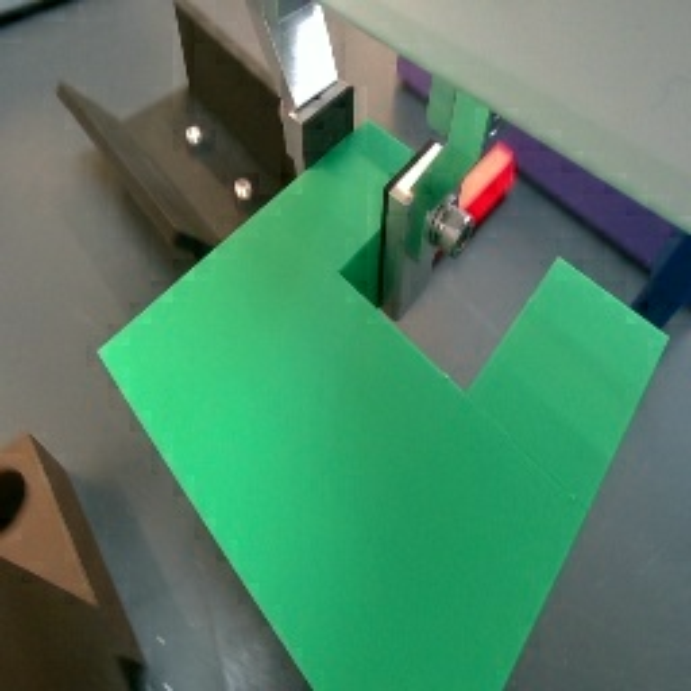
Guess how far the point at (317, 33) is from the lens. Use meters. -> Close to 0.128 meters.
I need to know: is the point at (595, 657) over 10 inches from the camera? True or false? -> False
